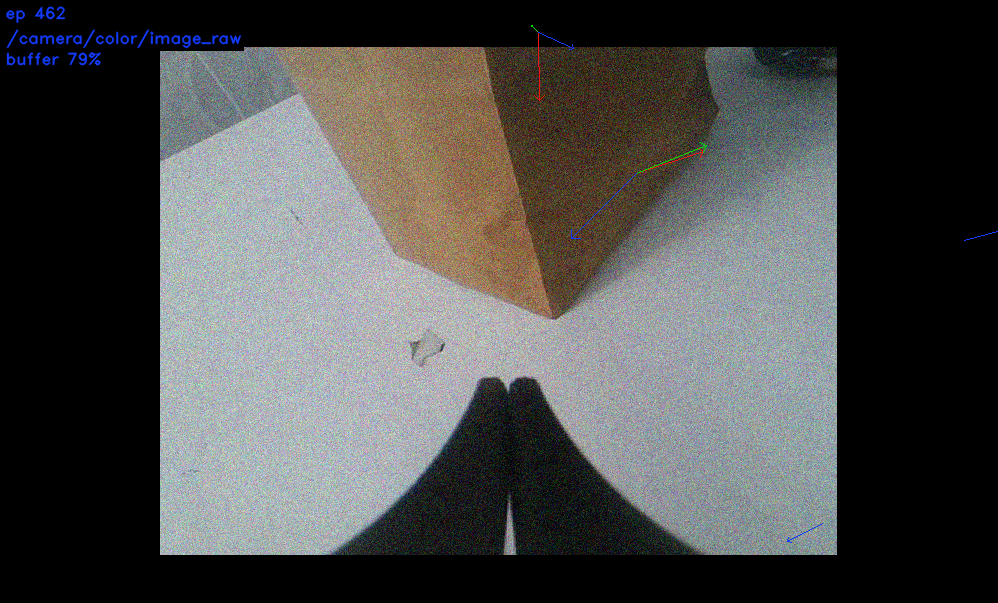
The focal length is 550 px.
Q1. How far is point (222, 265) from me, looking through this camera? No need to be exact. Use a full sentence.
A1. The estimated depth of point (222, 265) from the camera is 44 cm.

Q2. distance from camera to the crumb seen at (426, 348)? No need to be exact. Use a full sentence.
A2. From the lens, the crumb seen at (426, 348) is about 32 cm away.

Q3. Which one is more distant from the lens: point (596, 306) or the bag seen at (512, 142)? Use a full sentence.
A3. Ranking point (596, 306) and the bag seen at (512, 142) by depth, the farther comes out as point (596, 306).

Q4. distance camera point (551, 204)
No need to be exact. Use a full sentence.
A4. In camera coordinates, point (551, 204) has a depth of 26 cm.

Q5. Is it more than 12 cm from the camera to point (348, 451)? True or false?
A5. true

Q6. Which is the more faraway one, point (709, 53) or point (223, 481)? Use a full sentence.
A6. Between point (223, 481) and point (709, 53), the one that lies farther from the camera is point (709, 53).

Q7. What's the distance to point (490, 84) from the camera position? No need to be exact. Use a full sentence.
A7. Point (490, 84) lies at roughly 20 cm from the camera.

